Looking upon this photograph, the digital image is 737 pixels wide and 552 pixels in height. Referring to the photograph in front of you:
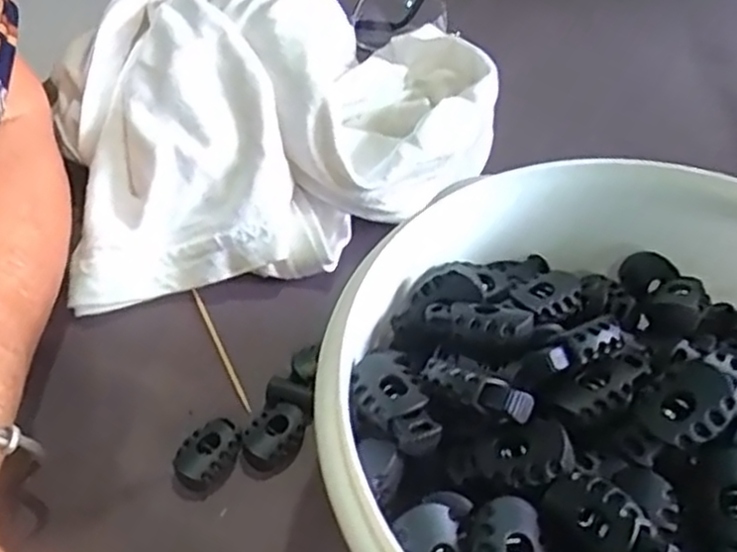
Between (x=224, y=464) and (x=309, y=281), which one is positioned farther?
(x=309, y=281)

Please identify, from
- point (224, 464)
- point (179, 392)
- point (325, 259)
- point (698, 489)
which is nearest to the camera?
point (698, 489)

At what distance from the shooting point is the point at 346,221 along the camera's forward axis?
0.297 metres

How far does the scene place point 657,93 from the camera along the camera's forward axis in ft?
1.549

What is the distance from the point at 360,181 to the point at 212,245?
0.062 m

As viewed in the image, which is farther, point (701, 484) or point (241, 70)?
point (241, 70)

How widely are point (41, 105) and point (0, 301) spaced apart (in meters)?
0.098

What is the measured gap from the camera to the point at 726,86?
44.4 centimetres

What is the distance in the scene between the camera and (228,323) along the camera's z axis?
0.276 metres

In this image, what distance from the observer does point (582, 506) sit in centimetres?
16.8

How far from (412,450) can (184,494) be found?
9.6cm

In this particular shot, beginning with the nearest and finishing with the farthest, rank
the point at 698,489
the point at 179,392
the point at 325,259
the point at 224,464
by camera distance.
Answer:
1. the point at 698,489
2. the point at 224,464
3. the point at 179,392
4. the point at 325,259

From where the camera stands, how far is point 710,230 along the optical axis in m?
0.230

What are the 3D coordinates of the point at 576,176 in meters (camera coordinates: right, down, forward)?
(0.063, -0.030, 0.228)

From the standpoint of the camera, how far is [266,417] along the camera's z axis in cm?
24.4

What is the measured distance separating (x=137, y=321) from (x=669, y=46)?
350mm

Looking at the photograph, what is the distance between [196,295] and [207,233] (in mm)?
26

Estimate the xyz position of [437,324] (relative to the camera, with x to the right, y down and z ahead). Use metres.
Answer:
(0.019, 0.014, 0.206)

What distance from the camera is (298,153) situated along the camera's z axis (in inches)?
11.40

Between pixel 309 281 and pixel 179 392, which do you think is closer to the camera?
pixel 179 392

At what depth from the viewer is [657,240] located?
240 millimetres

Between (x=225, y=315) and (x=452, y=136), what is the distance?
11.4cm

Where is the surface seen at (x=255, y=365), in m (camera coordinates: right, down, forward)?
(-0.041, 0.032, 0.261)
